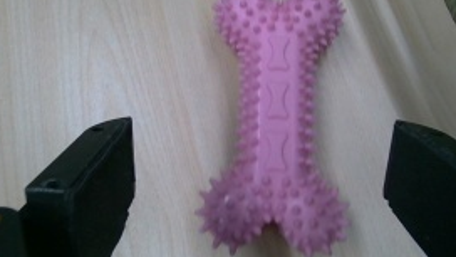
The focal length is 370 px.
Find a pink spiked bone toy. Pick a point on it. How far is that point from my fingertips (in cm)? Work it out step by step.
Where the fingertips would meet: pixel (252, 133), depth: about 11.2 cm
Pink spiked bone toy: pixel (270, 188), depth: about 13.8 cm
Ahead = object depth - fingertip depth = 13.8 - 11.2 = 2.6 cm
Right of the fingertips: about 0.9 cm
Down from the fingertips: about 2.3 cm
Distance = sqrt(ahead^2 + right^2 + down^2) = sqrt(2.6^2 + 0.9^2 + 2.3^2) = 3.6 cm
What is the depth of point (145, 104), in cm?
18.1
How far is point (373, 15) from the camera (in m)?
0.184
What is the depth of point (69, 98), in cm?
18.5
